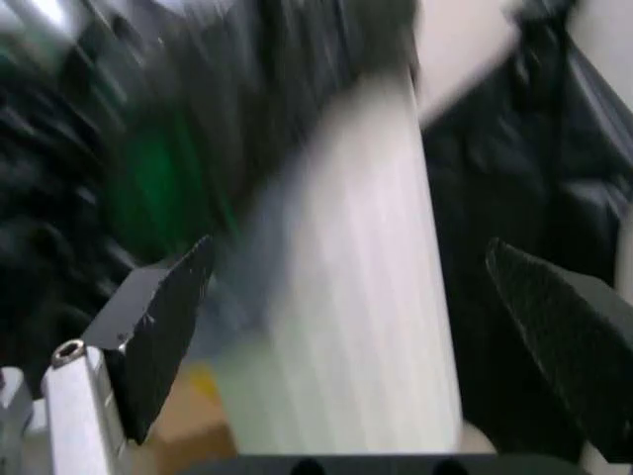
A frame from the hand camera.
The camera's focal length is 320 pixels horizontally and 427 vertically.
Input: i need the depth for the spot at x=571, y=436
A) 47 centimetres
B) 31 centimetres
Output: B
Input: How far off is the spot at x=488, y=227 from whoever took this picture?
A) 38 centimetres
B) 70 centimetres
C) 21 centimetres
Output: A
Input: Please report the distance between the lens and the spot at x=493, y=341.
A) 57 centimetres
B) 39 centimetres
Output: B
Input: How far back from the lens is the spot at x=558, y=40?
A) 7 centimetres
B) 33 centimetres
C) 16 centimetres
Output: B
